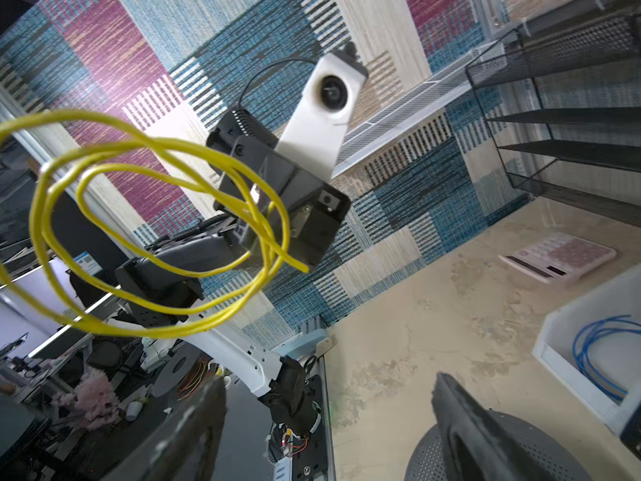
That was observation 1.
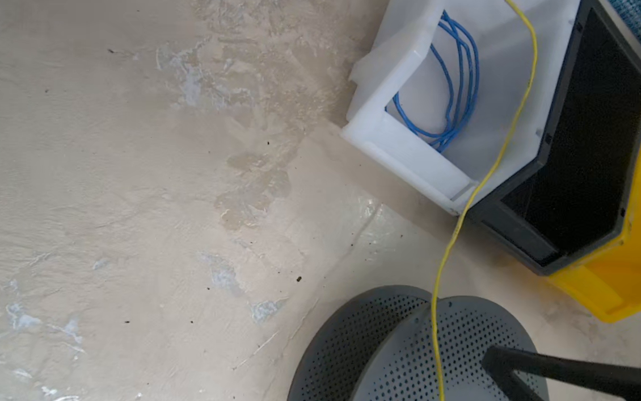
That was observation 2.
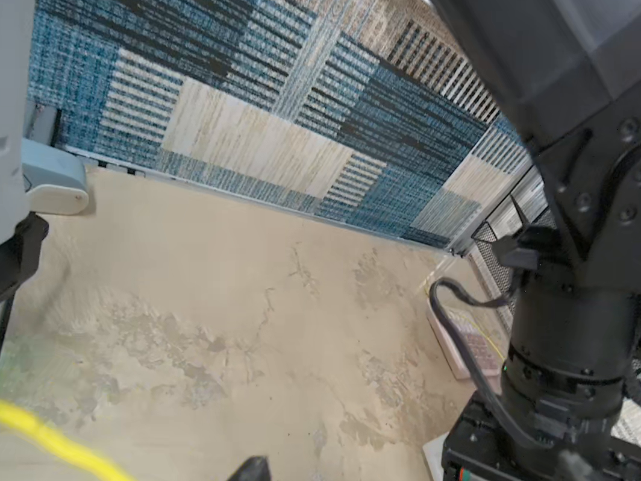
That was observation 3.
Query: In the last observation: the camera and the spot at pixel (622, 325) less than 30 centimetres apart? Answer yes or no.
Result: Yes
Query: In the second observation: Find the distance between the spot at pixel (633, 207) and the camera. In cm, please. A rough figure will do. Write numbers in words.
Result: Thirty-five centimetres
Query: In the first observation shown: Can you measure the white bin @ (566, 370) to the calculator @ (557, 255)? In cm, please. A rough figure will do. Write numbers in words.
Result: Twenty-five centimetres
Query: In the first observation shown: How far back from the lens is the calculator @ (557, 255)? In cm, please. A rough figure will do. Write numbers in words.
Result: Fifty-one centimetres
